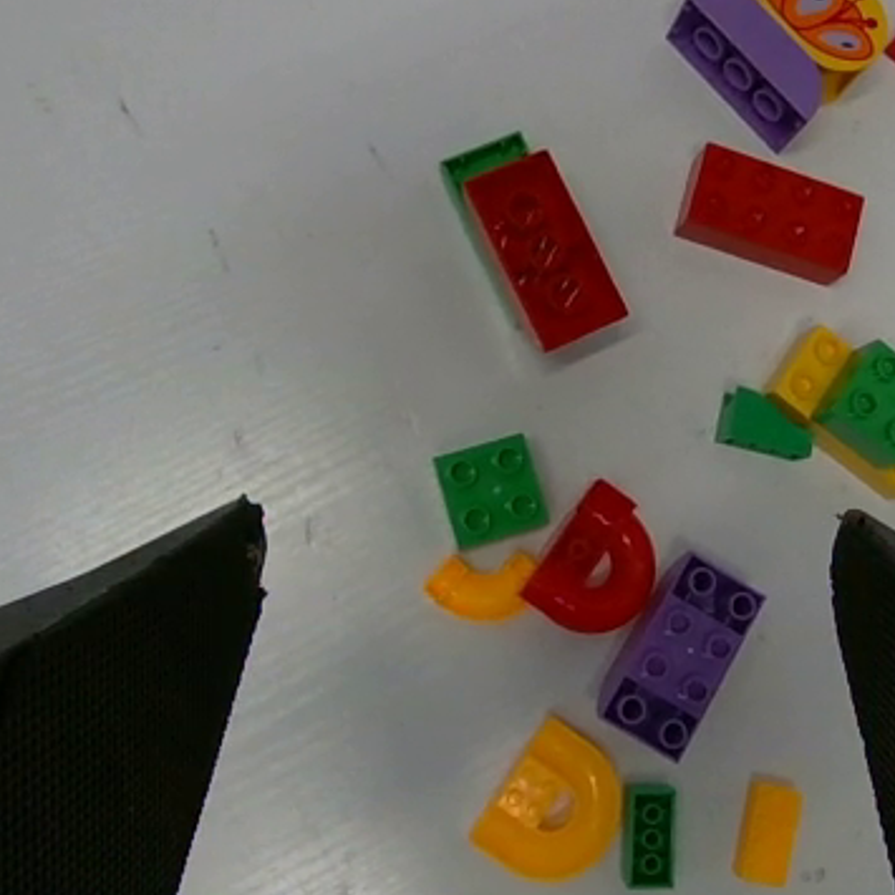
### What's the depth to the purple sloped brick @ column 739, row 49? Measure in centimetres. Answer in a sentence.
The range from the camera to the purple sloped brick @ column 739, row 49 is 35.5 centimetres.

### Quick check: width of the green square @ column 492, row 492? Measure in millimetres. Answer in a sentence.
The span of the green square @ column 492, row 492 from edge to edge is 30 millimetres.

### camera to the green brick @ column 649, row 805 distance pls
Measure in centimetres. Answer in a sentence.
Seen from the camera, the green brick @ column 649, row 805 lies at a depth of 33.1 centimetres.

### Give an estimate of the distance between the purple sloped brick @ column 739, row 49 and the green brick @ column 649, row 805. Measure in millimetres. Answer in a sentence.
The real-world distance between the purple sloped brick @ column 739, row 49 and the green brick @ column 649, row 805 is approximately 266 millimetres.

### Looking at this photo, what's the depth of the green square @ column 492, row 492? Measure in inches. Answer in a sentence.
The green square @ column 492, row 492 appears at a camera distance of 12.9 inches.

